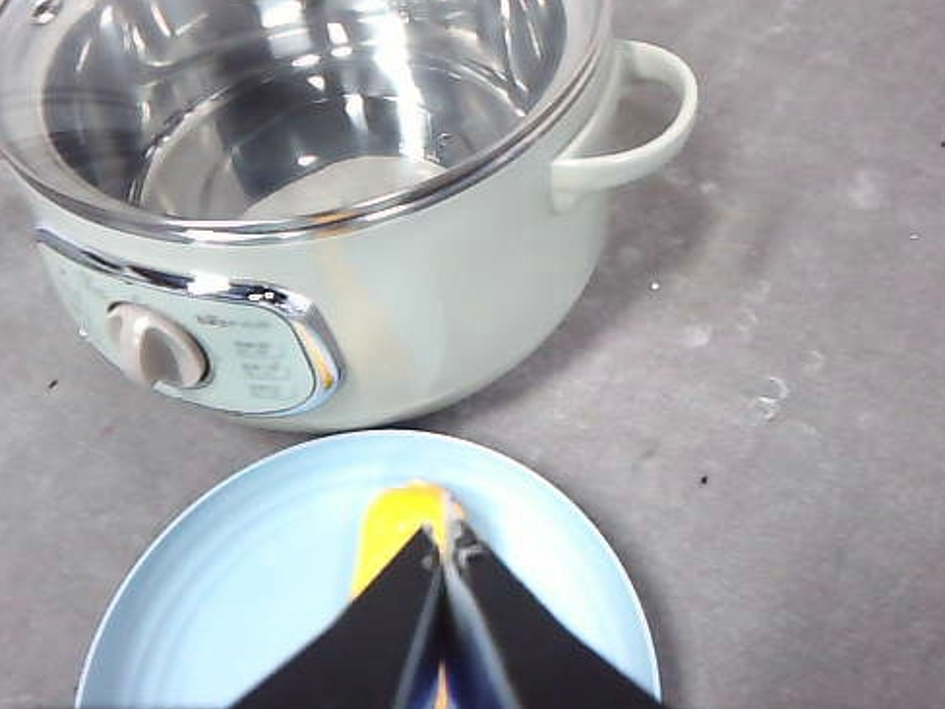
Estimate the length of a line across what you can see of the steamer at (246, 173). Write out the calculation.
Real size ≈ 21.8 cm
Edge pixels: (14, 173), (649, 173)
Apparent size = 649 − 14 = 635 px
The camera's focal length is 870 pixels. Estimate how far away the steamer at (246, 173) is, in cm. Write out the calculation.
Distance = focal length × real size / apparent size = 870 × 21.8 / 635 = 29.9 cm
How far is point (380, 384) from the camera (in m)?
0.333
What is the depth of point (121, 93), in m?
0.391
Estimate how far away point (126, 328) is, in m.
0.306
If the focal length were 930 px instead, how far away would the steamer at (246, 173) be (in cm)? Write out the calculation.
Distance = focal length × real size / apparent size = 930 × 21.8 / 635 = 31.9 cm
